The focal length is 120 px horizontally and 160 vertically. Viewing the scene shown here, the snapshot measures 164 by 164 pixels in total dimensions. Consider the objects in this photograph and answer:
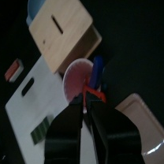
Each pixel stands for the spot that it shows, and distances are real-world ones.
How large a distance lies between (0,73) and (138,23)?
60.0 cm

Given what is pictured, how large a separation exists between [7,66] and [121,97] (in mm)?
506

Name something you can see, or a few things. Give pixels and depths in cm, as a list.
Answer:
- cup (77, 79): 37.5 cm

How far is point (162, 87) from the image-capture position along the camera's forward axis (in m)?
0.34

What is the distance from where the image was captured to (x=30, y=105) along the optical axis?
1.610 ft

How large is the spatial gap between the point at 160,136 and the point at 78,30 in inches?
11.95

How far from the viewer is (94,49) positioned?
0.41 metres

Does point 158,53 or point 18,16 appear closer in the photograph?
point 158,53

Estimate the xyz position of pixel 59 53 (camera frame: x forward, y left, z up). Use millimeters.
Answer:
(337, 62, 59)

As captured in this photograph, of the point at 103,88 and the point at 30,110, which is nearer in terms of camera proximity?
the point at 103,88

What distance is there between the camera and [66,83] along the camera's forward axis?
13.32 inches

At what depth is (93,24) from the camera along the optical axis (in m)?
0.43

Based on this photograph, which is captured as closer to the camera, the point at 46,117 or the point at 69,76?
the point at 69,76

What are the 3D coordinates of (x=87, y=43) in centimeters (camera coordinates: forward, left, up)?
(40.0, -1.6, 9.2)

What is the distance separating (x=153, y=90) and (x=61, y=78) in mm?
294

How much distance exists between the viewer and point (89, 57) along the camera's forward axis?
42.2cm

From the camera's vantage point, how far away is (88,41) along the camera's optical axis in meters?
0.40

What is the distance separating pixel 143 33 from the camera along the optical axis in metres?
0.37
